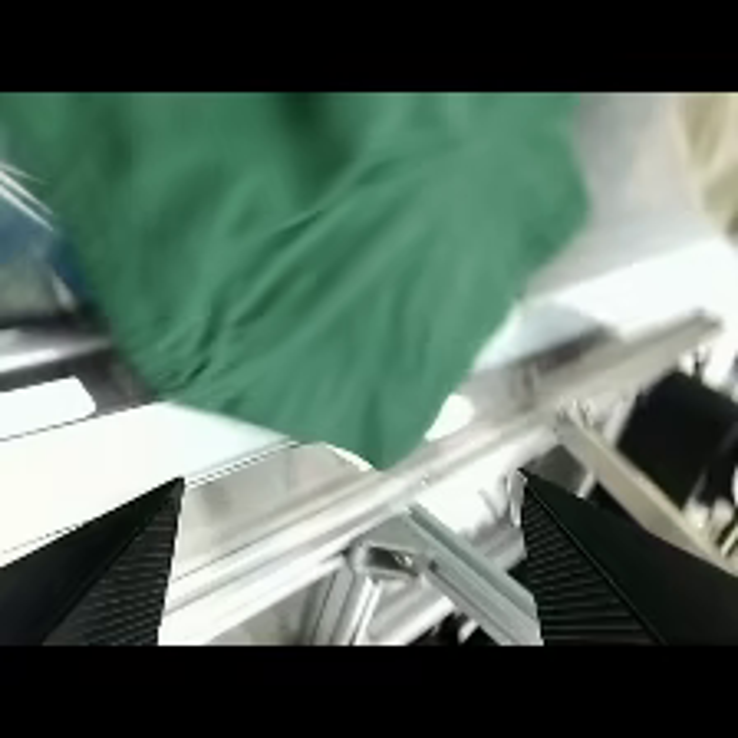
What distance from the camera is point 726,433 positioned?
0.595m

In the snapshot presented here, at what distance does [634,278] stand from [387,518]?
26.0 cm

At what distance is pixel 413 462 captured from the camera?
1.377 feet

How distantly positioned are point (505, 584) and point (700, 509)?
13.21 inches

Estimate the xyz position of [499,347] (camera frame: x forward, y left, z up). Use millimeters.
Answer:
(422, -83, 18)

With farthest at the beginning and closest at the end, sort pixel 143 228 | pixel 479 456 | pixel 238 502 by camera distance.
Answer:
pixel 479 456 → pixel 238 502 → pixel 143 228

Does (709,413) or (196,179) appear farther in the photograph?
(709,413)

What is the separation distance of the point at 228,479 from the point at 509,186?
193mm

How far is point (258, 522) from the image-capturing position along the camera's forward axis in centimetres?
33.5

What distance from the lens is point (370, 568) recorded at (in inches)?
14.98

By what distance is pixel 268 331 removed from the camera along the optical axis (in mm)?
281

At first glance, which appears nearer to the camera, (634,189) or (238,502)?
(238,502)

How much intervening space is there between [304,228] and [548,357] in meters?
0.256

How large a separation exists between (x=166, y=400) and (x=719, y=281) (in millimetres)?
597

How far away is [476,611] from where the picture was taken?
0.370 metres

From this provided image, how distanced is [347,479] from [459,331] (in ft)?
0.295

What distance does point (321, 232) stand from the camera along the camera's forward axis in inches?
11.11

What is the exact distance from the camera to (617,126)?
42.2 cm

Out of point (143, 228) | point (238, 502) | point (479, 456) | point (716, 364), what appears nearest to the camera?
point (143, 228)

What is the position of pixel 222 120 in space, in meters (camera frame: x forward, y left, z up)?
(0.219, 0.034, 0.072)

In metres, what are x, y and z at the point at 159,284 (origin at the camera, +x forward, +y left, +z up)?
(0.232, 0.054, 0.028)

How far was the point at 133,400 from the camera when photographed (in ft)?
0.808
